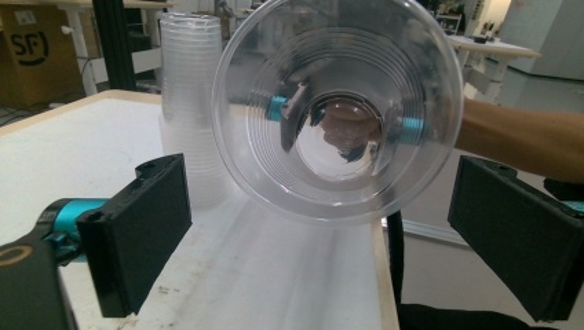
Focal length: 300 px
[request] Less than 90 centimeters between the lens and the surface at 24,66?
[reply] no
